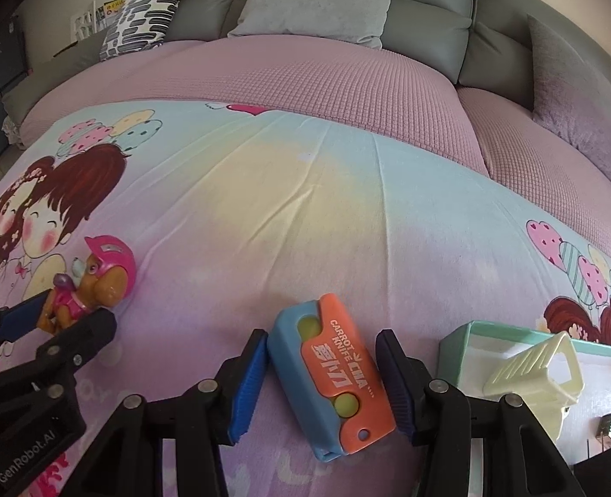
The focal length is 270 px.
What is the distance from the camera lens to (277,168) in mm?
193

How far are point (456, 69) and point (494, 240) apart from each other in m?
0.72

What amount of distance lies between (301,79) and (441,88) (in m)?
0.31

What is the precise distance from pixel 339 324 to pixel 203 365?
7.1cm

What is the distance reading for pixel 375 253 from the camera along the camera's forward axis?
15.5 centimetres

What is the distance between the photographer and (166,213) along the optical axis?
6.52 inches

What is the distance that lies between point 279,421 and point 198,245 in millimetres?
109

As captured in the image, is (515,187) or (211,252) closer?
(211,252)

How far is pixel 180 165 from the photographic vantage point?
7.62 inches

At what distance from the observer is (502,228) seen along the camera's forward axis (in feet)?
0.57

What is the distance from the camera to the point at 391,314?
0.439ft

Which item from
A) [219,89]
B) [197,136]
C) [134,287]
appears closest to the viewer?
[134,287]

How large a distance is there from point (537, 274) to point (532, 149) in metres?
0.31

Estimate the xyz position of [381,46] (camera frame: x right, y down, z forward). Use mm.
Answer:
(179, -509, 502)

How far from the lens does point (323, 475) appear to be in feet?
0.29

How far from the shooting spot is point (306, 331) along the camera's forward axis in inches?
4.19

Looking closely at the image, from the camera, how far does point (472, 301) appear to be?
13.7cm

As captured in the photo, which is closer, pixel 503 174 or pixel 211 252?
pixel 211 252

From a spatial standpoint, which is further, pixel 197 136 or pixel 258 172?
pixel 197 136

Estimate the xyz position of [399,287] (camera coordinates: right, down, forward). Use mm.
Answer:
(53, 22, 142)

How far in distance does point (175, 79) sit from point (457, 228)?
474 millimetres

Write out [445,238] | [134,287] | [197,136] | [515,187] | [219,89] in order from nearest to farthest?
[134,287] → [445,238] → [197,136] → [515,187] → [219,89]

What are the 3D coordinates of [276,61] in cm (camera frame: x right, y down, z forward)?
(-5.4, -32.2, 37.2)
